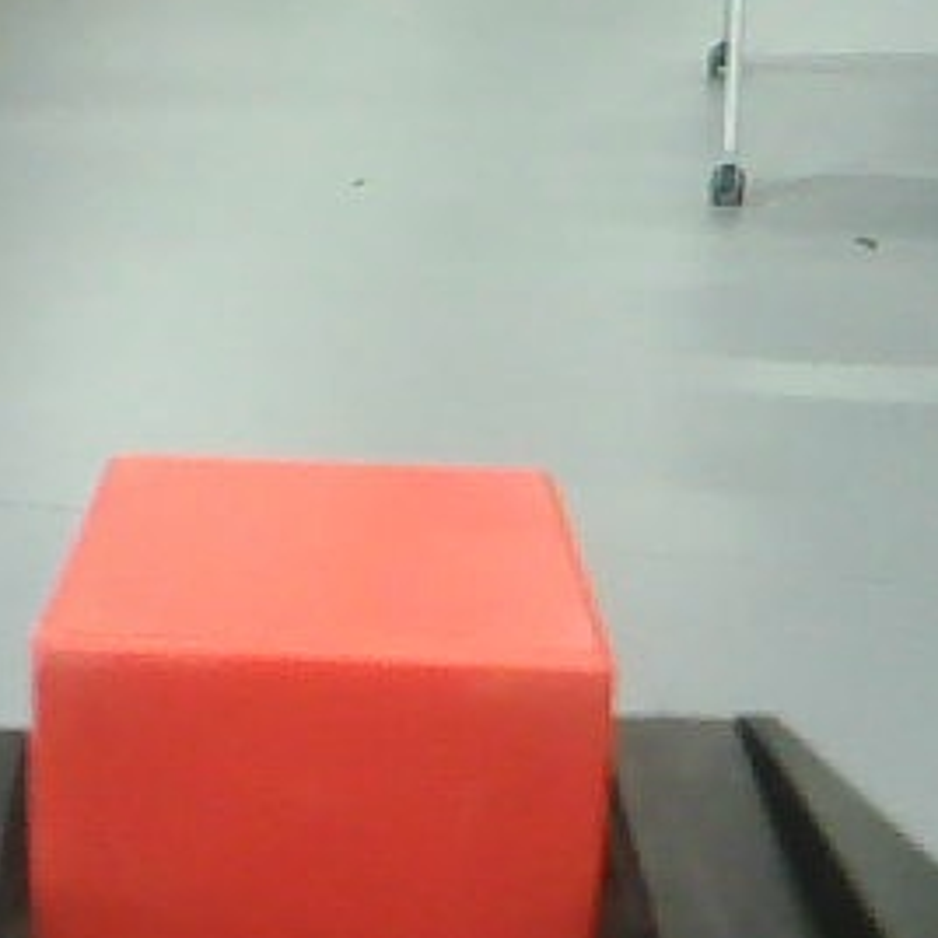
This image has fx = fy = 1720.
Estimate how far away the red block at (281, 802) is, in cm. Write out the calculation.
Actual size ≈ 3.2 cm
Opposite edges: (33, 792), (603, 816)
Size in pixels = √((603 − 33)² + (816 − 792)²) = 571 px
Distance = focal length × actual size / size in pixels = 1720 × 3.2 / 571 = 9.6 cm
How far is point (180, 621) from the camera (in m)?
0.096
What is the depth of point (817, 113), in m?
2.643
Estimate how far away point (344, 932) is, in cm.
9.9
